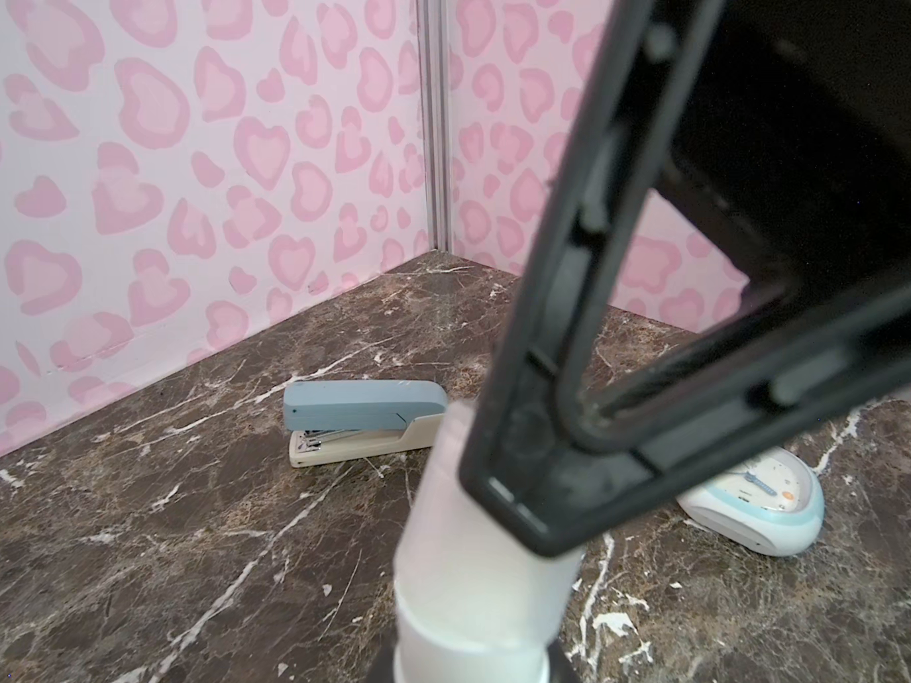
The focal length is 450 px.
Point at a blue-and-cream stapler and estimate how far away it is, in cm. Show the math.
Location: (346, 418)
Edges: (364, 379), (366, 456)
Span in the image = √((366 - 364)² + (456 - 379)²) = 77 px
True span ≈ 6.6 cm
Distance from the camera = focal length · true span / span in the image = 450 · 6.6 / 77 = 38.6 cm
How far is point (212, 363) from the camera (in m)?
0.533
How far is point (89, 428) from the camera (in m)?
0.446
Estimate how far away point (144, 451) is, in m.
0.422
